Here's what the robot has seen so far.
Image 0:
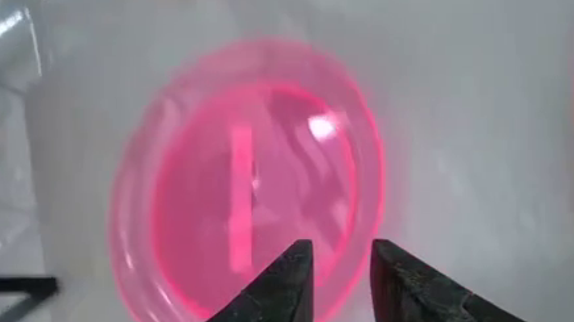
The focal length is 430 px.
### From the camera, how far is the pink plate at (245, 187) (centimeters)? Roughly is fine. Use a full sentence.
In this image, the depth of the pink plate at (245, 187) is roughly 21 cm.

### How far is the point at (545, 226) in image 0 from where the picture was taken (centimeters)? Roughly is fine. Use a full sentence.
The estimated depth of the point at (545, 226) in image 0 from the camera is 14 cm.

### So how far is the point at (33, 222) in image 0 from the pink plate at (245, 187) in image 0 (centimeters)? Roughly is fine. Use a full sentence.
As the crow flies, the point at (33, 222) in image 0 to the pink plate at (245, 187) in image 0 is 17 cm.

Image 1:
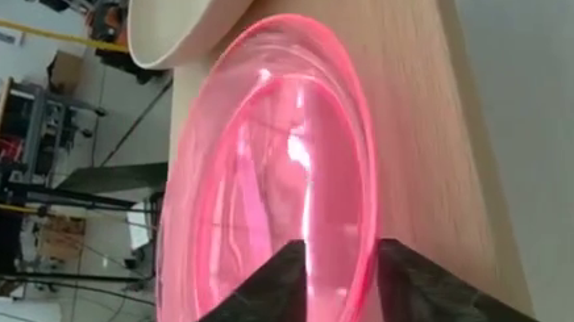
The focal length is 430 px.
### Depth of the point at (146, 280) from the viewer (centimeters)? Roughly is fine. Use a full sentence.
The camera sees the point at (146, 280) at a depth of 270 cm.

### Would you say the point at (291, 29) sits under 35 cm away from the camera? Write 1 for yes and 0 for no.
1

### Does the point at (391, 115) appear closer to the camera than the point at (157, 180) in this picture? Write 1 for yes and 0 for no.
1

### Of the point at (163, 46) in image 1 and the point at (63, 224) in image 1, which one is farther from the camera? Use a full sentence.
Of the two, the point at (63, 224) in image 1 and the point at (163, 46) in image 1, the farther is the point at (63, 224) in image 1.

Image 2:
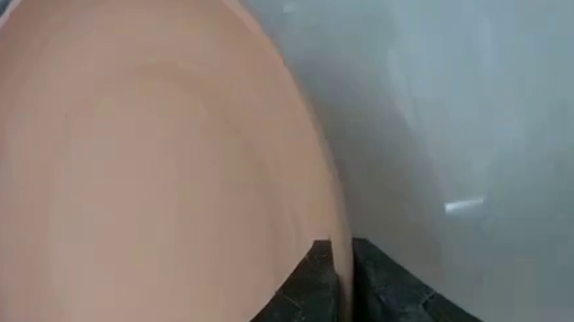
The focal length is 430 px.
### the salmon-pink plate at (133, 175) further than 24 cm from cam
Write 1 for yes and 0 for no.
0

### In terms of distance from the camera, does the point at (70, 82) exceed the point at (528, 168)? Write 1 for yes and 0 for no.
1

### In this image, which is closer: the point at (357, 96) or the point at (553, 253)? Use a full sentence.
In the depth comparison of the point at (357, 96) and the point at (553, 253), the closer one is the point at (553, 253).

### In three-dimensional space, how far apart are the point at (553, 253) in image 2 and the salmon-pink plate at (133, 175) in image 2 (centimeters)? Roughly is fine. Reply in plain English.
Straight-line distance, the point at (553, 253) in image 2 to the salmon-pink plate at (133, 175) in image 2: 14 cm.

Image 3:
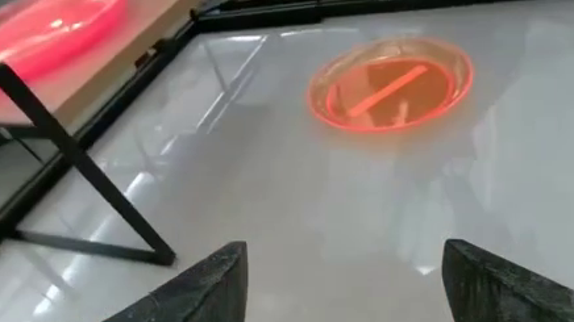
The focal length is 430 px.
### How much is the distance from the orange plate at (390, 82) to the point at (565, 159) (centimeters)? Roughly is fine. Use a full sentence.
The direct distance between the orange plate at (390, 82) and the point at (565, 159) works out to 19 cm.

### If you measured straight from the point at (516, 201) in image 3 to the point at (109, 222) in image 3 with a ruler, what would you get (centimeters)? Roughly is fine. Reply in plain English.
Straight-line distance, the point at (516, 201) in image 3 to the point at (109, 222) in image 3: 34 cm.

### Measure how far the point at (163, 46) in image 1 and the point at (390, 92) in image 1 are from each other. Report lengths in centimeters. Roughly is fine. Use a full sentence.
A straight line from the point at (163, 46) in image 1 to the point at (390, 92) in image 1 would be 19 cm long.

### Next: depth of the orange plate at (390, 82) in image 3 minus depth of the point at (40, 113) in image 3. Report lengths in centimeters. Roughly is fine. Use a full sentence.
The depth gap between the point at (40, 113) in image 3 and the farther orange plate at (390, 82) in image 3 is 21 cm.

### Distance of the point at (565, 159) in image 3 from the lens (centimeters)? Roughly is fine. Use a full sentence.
Seen from the camera, the point at (565, 159) in image 3 lies at a depth of 30 cm.

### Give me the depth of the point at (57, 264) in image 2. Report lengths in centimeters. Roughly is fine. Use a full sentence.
Measured from the camera, the point at (57, 264) in image 2 is 18 cm away.

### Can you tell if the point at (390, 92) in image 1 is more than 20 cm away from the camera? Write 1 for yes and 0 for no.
0

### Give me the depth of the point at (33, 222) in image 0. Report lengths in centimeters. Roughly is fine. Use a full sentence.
The camera is separated from the point at (33, 222) in image 0 by 29 cm.

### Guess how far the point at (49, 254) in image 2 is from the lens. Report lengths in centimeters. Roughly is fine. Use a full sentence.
The camera sees the point at (49, 254) in image 2 at a depth of 18 cm.

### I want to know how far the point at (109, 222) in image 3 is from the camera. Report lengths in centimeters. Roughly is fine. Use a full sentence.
The point at (109, 222) in image 3 has a depth from the camera of 39 cm.

